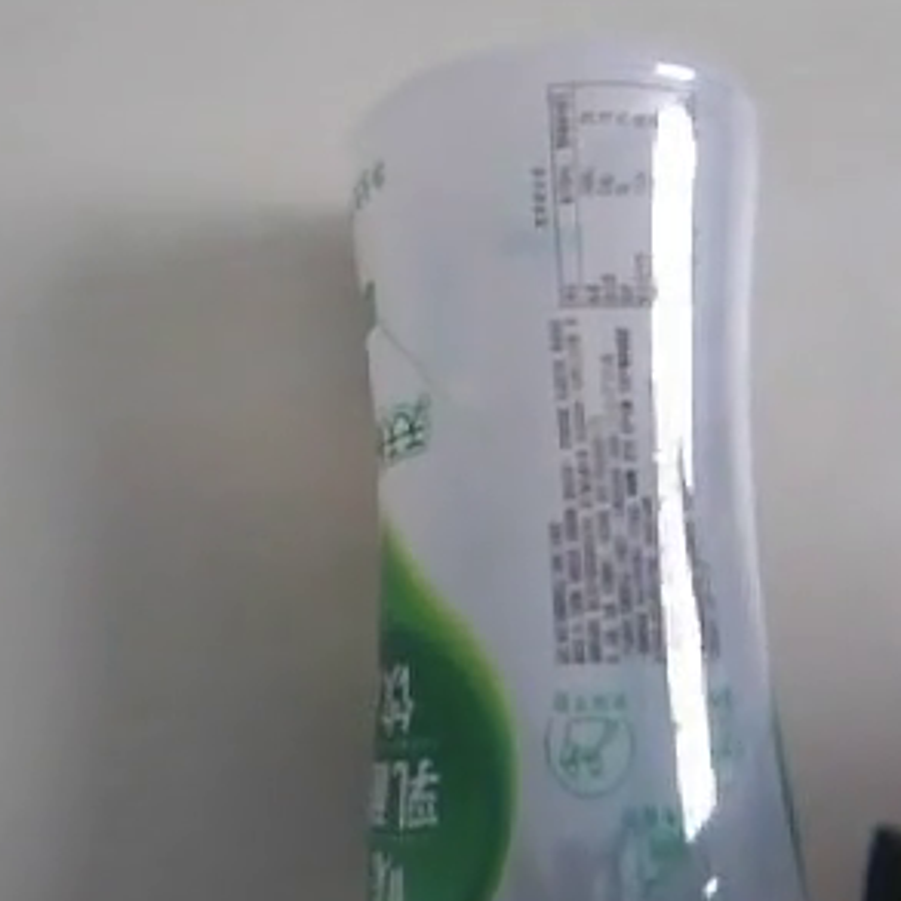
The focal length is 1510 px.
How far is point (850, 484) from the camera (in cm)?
26.7
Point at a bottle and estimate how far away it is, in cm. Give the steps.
Pixel: (582, 828)
Opposite edges: (380, 694), (770, 685)
Span in pixels = √((770 − 380)² + (694 − 685)²) = 390 px
Physical span ≈ 5.4 cm
Distance = focal length × physical span / span in pixels = 1510 × 5.4 / 390 = 20.9 cm
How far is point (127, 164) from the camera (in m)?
0.261
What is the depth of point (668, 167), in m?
0.207
